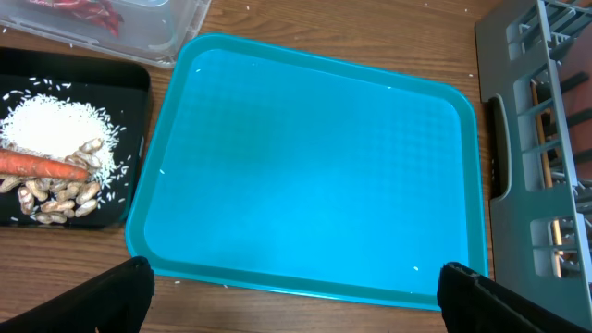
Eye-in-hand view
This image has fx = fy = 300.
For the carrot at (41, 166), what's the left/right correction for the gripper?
Left by 0.253m
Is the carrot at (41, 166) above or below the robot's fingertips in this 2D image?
Above
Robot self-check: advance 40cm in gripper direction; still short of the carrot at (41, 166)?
No
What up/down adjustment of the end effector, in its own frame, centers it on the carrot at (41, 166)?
Down by 0.056m
